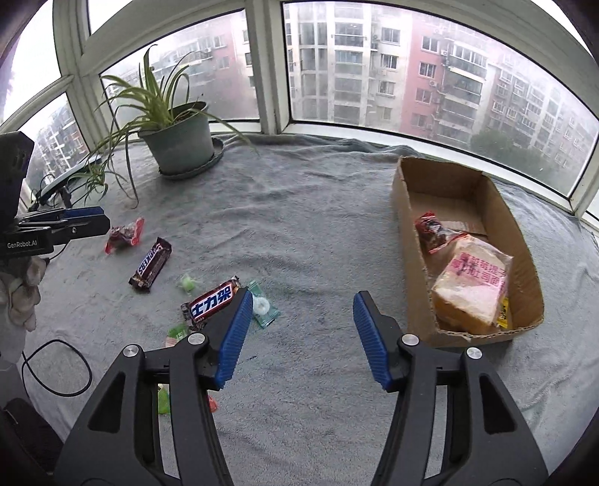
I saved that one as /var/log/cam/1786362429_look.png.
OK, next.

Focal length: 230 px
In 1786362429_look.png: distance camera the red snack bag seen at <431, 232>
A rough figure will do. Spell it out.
Ten inches.
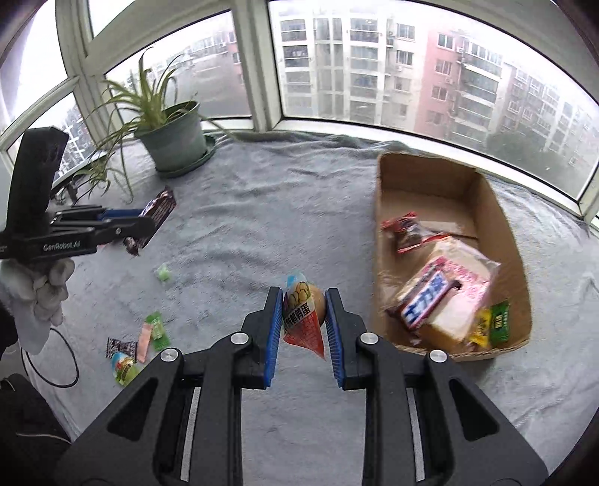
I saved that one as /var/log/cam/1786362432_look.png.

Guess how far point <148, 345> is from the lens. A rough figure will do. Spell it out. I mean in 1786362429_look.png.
Eight inches.
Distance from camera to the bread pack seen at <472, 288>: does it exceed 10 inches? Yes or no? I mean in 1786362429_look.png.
No.
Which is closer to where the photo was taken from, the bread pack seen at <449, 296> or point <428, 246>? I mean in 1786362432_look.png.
The bread pack seen at <449, 296>.
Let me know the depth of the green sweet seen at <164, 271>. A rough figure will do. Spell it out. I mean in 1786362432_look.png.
Ten inches.
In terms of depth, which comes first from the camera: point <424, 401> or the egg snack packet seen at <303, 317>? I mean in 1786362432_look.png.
Point <424, 401>.
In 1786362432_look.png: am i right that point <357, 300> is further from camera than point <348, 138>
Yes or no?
No.
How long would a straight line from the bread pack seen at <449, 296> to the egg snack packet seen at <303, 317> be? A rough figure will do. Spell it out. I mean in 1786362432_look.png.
Six inches.
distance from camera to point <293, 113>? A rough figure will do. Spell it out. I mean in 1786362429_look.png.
Eighteen inches.
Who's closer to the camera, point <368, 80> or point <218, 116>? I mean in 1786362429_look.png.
Point <368, 80>.
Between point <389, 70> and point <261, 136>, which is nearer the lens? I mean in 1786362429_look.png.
Point <389, 70>.
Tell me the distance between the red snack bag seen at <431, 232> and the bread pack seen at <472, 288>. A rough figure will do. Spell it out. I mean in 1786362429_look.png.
Three inches.
